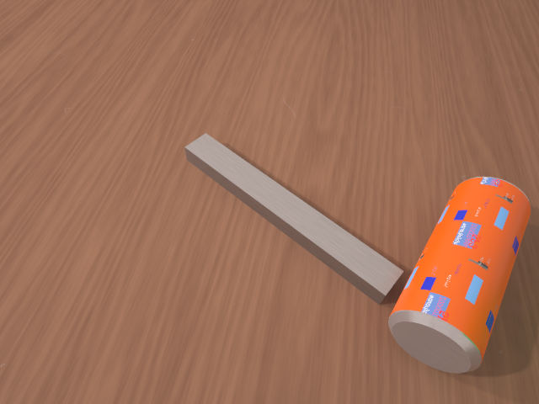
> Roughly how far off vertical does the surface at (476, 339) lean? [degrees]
54
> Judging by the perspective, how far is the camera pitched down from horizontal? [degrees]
52
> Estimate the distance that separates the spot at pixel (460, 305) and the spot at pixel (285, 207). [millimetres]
135
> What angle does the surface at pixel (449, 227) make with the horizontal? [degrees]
51
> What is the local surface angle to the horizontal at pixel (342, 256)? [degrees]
1
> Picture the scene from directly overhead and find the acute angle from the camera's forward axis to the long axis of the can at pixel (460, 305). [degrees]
31
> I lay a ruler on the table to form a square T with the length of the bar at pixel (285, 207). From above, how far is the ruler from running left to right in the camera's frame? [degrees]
52
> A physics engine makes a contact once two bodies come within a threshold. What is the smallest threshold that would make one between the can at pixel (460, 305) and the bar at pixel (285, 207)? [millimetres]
6
